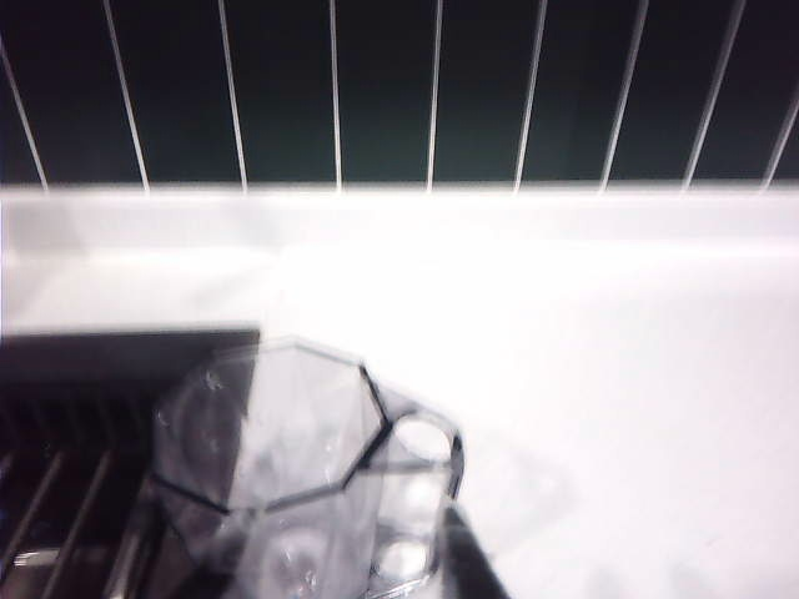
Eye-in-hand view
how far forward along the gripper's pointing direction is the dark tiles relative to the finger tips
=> 39.7 cm
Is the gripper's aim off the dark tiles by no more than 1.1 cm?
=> nope
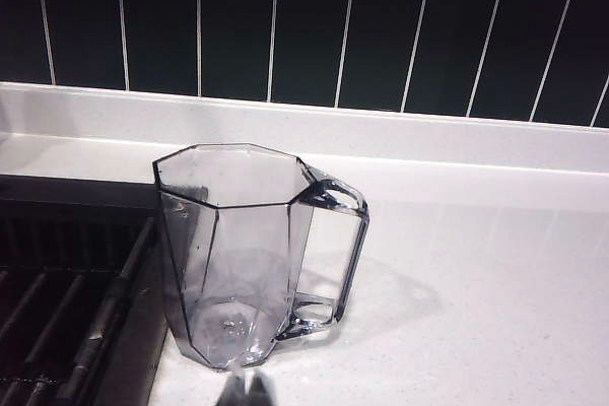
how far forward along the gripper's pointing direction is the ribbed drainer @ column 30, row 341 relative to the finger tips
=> 17.0 cm
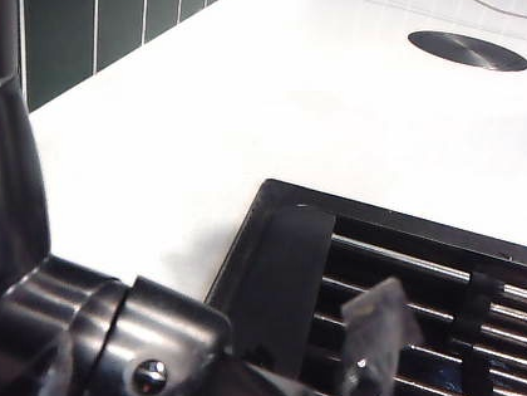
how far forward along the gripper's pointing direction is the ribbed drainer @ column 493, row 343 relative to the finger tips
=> 18.6 cm
